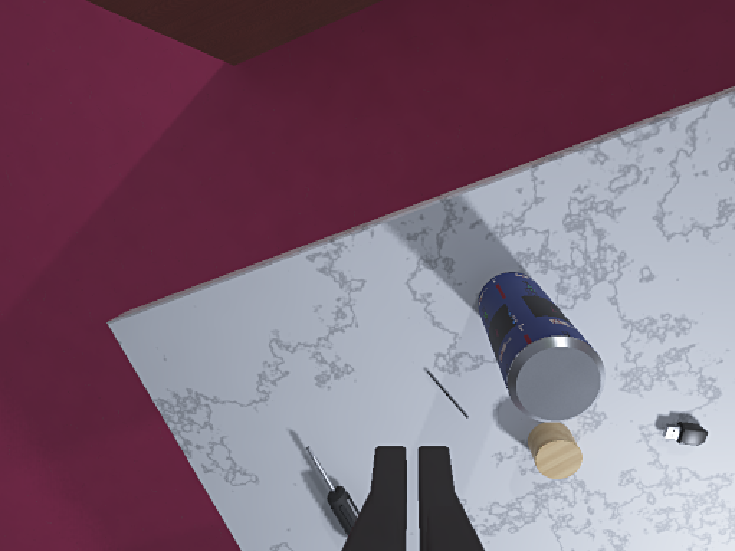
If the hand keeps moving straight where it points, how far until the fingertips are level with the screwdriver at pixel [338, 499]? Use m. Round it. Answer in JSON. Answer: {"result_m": 0.22}
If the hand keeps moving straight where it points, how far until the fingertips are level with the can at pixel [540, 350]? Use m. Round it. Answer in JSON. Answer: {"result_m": 0.10}
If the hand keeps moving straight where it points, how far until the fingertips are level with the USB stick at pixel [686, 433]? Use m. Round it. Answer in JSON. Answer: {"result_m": 0.22}
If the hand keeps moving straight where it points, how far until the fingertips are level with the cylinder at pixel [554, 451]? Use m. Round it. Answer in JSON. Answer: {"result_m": 0.21}
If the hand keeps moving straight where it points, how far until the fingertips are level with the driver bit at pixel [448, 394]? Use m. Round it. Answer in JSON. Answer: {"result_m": 0.23}
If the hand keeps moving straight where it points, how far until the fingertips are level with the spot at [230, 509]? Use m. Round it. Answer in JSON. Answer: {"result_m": 0.24}
